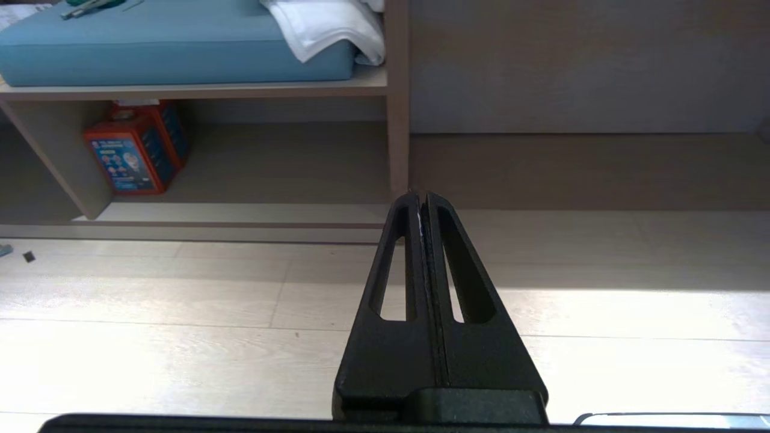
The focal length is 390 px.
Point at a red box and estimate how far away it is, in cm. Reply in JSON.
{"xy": [124, 140], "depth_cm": 96.3}
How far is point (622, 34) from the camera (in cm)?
111.4
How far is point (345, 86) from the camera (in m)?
0.73
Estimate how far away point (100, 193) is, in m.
1.03
